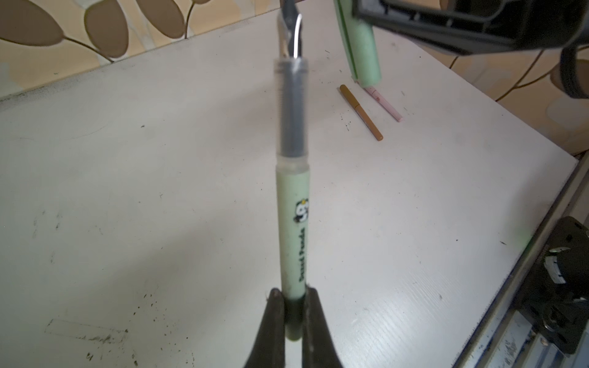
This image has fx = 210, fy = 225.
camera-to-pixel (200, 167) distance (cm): 32
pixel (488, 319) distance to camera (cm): 26
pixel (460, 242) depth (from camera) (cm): 30
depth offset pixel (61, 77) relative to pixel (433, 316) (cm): 13
